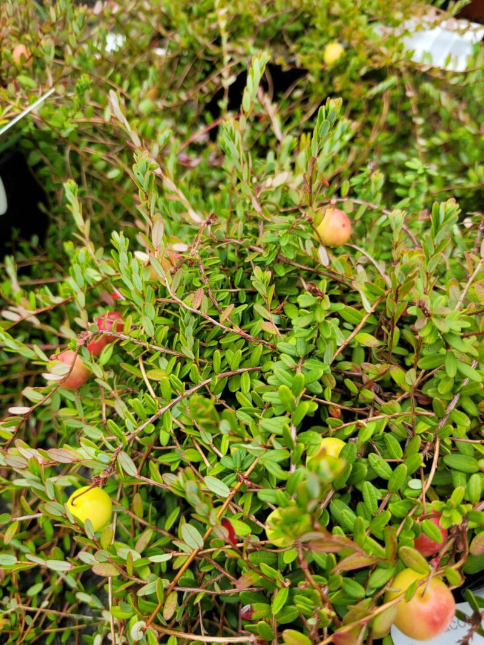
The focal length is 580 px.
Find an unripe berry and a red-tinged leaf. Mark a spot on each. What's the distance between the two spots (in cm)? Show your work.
Unripe berry: at (422, 606), depth ≈ 12.2 cm
Red-tinged leaf: at (327, 542), depth ≈ 10.6 cm
Difference across the image ≈ 2.9 cm
Depth difference = 12.2 - 10.6 = 1.6 cm
Distance = √(difference across the image² + depth difference²) = √(2.9² + 1.6²) = 3.3 cm
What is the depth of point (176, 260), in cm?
17.1
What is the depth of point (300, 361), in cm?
14.4
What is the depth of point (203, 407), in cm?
10.9
